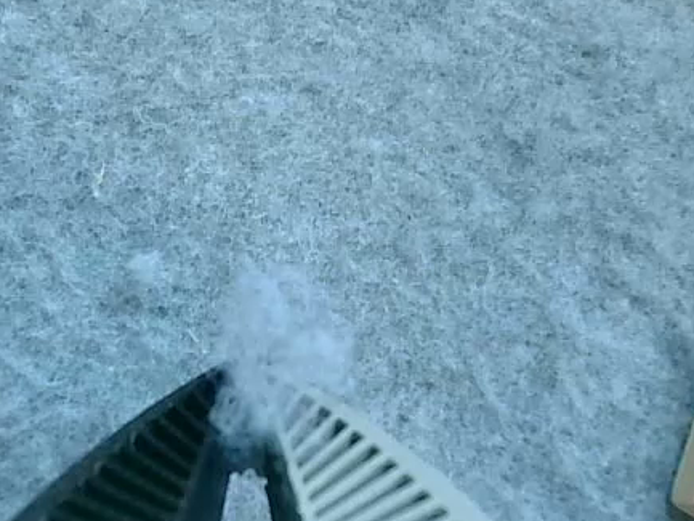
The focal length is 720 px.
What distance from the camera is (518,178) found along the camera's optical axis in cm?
16.9

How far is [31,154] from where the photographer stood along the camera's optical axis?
14.7 centimetres

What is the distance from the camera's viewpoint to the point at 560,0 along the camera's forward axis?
7.22 inches

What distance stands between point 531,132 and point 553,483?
7.8 cm

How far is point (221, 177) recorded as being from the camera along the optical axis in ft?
0.506

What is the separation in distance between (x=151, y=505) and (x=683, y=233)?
13.6 cm

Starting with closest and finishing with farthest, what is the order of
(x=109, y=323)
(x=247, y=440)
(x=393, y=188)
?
(x=247, y=440) → (x=109, y=323) → (x=393, y=188)

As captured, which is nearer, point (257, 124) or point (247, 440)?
point (247, 440)

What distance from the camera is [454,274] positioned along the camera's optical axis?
0.524ft

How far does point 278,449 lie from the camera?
109 mm

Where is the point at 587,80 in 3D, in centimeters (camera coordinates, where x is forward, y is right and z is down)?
(17.9, 5.7, -4.3)

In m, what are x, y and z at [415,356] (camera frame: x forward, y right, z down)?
(0.153, 0.014, 0.020)

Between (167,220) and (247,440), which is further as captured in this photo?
(167,220)

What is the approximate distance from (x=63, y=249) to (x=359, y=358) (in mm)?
65

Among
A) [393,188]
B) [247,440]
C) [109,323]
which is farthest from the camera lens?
[393,188]

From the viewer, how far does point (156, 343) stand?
0.143 metres

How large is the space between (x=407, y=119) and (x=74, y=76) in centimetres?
7.4

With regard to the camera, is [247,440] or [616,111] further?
[616,111]

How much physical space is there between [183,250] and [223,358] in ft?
0.079

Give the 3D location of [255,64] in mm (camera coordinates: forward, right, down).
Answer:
(162, -21, -44)

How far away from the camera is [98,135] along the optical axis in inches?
5.94

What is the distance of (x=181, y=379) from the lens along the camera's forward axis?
0.141 metres

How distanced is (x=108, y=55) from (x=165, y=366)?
0.069 meters
